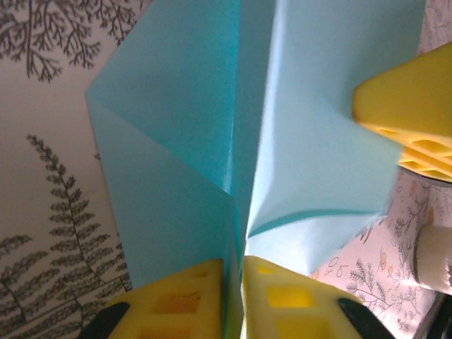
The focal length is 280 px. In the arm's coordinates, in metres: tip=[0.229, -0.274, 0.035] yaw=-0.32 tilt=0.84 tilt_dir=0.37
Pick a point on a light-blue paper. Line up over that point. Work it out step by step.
Light-blue paper: pixel (227, 138)
Spot straight below the gripper: (207, 261)
Error right in the picture ≈ 0.007 m
Error up in the picture ≈ 0.048 m
Picture right, in the arm's axes = (cos(yaw), sin(yaw)) = (cos(-0.32), sin(-0.32)) = (0.949, -0.315)
Picture up, in the arm's axes = (-sin(yaw), cos(yaw)) = (0.315, 0.949)
Move = error right * picture right + error up * picture up = 0.007 * (0.949, -0.315) + 0.048 * (0.315, 0.949) = (0.022, 0.043) m
Goal = tip + move = (0.229, -0.274) + (0.022, 0.043) = (0.251, -0.231) m
Distance to move = sqrt(0.022^2 + 0.043^2) = 0.048 m
Lined up before the move (within 0.02 m)? 0.048 >= 0.02, so no
